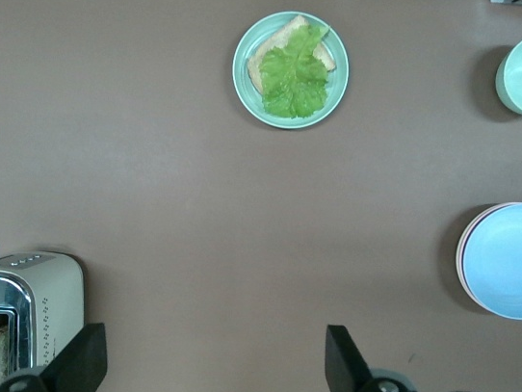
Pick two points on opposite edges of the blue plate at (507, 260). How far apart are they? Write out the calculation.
True size ≈ 19.5 cm
Edge pixels: (499, 204), (499, 316)
Size in the image = 316 - 204 = 112 px
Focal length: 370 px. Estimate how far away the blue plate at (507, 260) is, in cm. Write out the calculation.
Distance from the camera = focal length · true size / size in the image = 370 · 19.5 / 112 = 64.4 cm
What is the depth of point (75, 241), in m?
0.67
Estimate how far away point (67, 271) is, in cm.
61.1
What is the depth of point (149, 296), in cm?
67.5
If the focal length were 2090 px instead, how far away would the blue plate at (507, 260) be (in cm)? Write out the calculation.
Distance from the camera = focal length · true size / size in the image = 2090 · 19.5 / 112 = 363.9 cm
